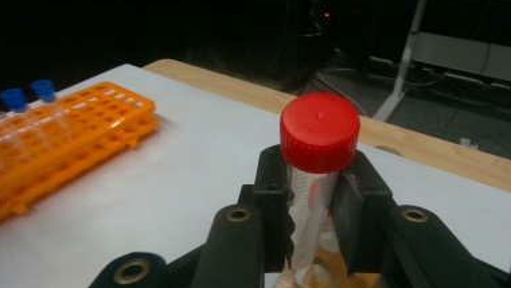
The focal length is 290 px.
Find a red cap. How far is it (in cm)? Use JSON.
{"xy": [319, 116], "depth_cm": 7.8}
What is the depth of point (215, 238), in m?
0.062
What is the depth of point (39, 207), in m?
0.321
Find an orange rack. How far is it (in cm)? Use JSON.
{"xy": [101, 123], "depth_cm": 36.6}
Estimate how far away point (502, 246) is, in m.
0.282
